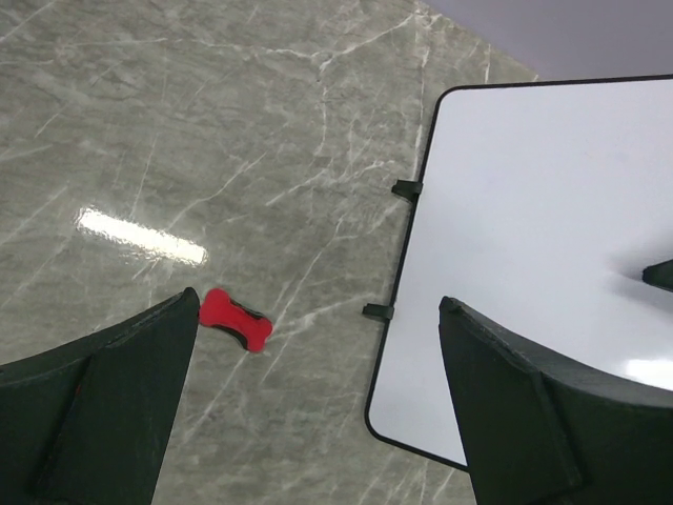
Is the board at column 515, row 231 in front of the spot at pixel column 17, row 255, as seen from the camera?
No
Is the spot at pixel column 426, row 290 in front of the spot at pixel column 150, row 291, as seen from the camera?
No
Is the marble at column 318, row 303 in front of the spot at pixel column 514, row 407, as seen from the camera?
No
Is the spot at pixel column 43, row 124 in front of the spot at pixel column 512, row 197, as seen from the camera?
Yes
How far away from the viewer does the spot at pixel column 332, row 206 sit, in cm? No need to be exact. Leave out the unit.
47
Length of the straight line joining the board at column 515, row 231 and the spot at pixel column 426, row 290, in cm? No need to be exact. Leave out the unit.
11
How far is the spot at pixel column 512, row 197 located from the marble at column 318, row 303, in cm? No need to be exact. Leave out the unit.
24
